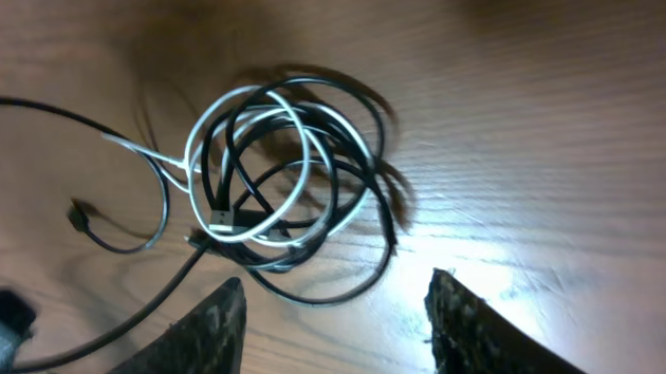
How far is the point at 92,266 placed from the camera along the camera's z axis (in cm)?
36.5

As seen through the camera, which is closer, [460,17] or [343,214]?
[460,17]

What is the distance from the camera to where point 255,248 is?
0.263 m

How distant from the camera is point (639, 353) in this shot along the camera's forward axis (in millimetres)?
178

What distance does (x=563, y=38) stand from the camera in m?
0.155

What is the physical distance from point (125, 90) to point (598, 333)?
0.359 metres

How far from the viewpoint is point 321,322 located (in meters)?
0.257

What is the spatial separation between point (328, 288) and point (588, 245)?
15.7cm

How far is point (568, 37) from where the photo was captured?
15.4 centimetres

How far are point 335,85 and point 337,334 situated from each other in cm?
17.7

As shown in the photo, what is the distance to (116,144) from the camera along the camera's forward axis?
0.970 feet

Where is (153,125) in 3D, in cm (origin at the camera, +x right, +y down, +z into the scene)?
(-14.4, -5.0, 27.2)

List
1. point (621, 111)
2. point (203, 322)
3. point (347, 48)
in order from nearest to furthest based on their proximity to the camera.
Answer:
point (203, 322)
point (621, 111)
point (347, 48)

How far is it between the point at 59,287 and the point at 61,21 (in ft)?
1.011

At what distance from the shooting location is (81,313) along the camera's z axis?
40.4 cm

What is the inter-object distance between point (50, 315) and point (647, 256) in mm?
601

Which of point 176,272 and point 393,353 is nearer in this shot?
point 393,353

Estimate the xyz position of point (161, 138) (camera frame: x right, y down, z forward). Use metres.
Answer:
(-0.138, -0.039, 0.272)

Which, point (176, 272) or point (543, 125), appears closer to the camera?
point (543, 125)

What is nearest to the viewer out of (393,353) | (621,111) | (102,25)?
(621,111)

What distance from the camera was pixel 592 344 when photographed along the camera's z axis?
18.5cm

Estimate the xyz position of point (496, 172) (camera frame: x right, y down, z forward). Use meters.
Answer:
(0.086, -0.008, 0.181)

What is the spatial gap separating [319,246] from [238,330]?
133 mm
